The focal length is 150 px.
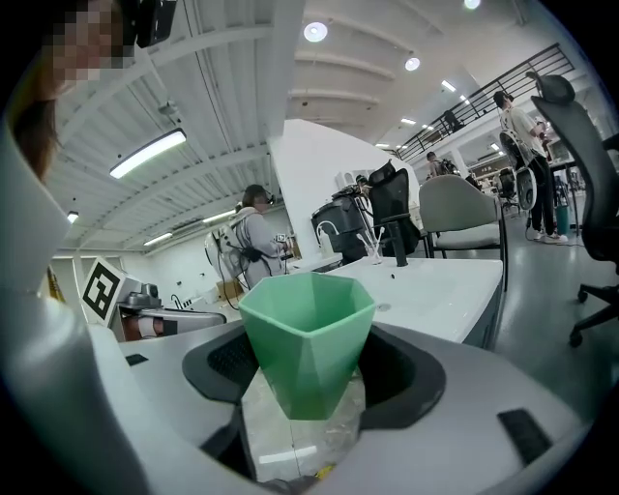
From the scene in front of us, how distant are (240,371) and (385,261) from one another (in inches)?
27.27

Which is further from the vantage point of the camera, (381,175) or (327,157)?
(327,157)

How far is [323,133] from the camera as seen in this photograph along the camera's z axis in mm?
2859

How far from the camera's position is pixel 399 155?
4822 millimetres

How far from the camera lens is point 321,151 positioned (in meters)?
2.784

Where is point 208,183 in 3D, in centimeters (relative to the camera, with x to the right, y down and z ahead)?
(-219.4, -139.6, 263.6)

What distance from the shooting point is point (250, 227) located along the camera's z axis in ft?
3.239

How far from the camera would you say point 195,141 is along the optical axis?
1.315 meters

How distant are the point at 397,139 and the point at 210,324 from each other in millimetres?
7324

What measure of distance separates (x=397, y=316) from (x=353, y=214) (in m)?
1.440

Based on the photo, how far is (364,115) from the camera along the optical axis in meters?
4.259

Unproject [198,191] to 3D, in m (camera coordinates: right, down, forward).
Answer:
(-2.551, -1.282, 2.758)

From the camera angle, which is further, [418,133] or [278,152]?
[418,133]

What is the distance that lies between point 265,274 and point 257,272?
0.060m

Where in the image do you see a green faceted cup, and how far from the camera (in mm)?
(308, 338), 42 mm

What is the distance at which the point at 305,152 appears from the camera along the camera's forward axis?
104.45 inches

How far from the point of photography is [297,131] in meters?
2.672

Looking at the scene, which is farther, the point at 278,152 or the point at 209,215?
the point at 209,215
